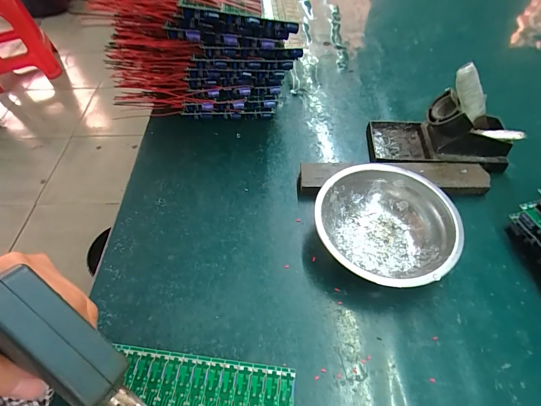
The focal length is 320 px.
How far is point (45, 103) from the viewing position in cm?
169.9

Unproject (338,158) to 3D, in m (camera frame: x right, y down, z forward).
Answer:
(0.083, -0.054, 0.389)

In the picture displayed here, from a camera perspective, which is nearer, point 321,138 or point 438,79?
point 321,138

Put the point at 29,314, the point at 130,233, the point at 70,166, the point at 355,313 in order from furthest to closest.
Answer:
1. the point at 70,166
2. the point at 130,233
3. the point at 355,313
4. the point at 29,314

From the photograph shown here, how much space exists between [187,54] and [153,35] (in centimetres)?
4.5

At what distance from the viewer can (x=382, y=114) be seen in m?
0.435

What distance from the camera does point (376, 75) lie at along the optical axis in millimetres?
489

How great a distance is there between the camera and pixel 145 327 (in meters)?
0.271

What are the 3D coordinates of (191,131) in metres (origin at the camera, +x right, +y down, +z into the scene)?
(-0.103, -0.092, 0.413)

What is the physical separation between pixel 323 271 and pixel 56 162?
1.425 m

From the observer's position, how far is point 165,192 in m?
0.357

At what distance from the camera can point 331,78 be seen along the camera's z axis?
483 mm

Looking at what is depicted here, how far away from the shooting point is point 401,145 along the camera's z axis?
391 mm

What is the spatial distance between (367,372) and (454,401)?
0.064 metres

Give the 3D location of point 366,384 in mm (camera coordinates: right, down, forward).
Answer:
(74, 140, 246)

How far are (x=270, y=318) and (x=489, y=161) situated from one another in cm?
30.0

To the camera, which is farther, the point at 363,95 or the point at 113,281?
the point at 363,95

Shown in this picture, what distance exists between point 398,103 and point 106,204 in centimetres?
108.6

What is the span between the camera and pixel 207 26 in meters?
0.330

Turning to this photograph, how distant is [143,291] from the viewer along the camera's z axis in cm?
28.8

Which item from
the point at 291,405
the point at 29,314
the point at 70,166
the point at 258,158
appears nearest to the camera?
the point at 29,314

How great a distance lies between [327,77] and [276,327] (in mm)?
373

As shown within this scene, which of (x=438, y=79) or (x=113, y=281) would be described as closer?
(x=113, y=281)
